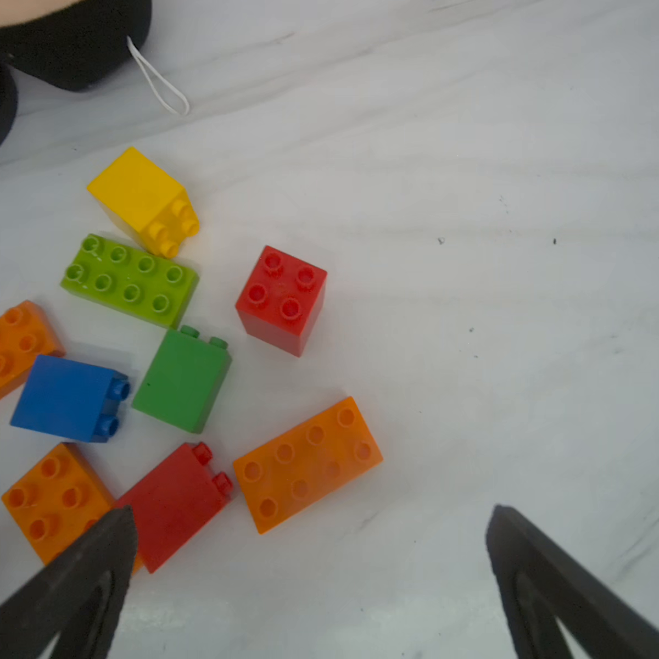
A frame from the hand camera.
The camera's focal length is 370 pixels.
If the hand sits mid-frame, which side of it, right or left, has less room to spare because of the yellow brick at (x=144, y=199)? Return JSON.
Answer: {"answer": "left"}
After mirroring the image top-to-bottom, on which side of the gripper, left or right, would the yellow brick at (x=144, y=199) sit? Return JSON.
Answer: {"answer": "left"}
